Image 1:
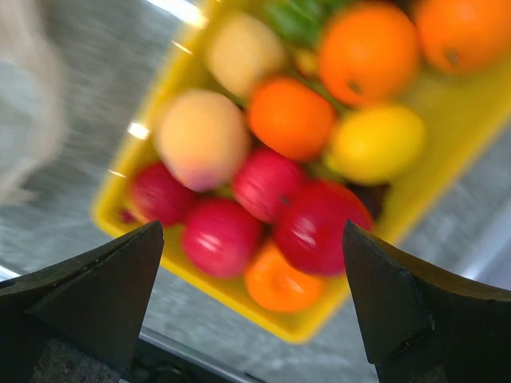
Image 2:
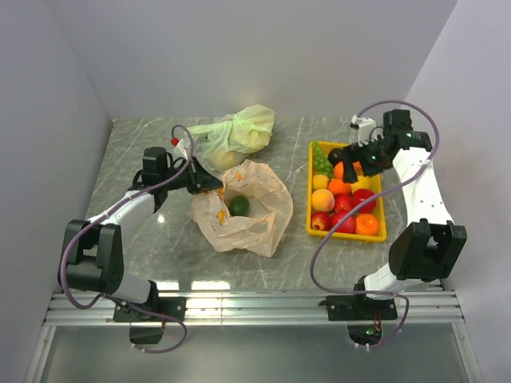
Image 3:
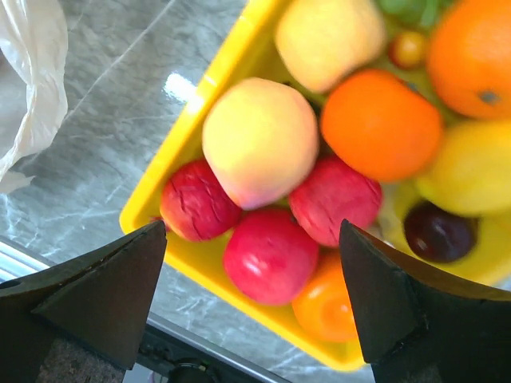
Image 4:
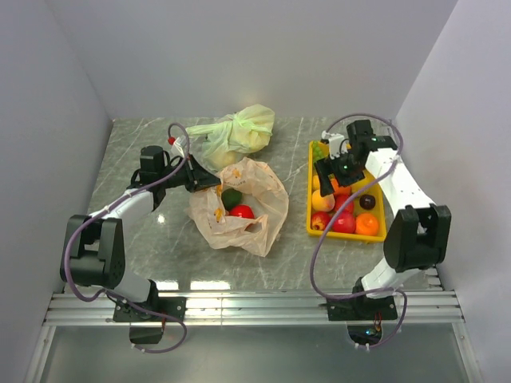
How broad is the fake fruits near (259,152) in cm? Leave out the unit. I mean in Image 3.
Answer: 7.4
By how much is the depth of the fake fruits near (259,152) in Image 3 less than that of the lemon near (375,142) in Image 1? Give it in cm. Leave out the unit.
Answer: 6.1
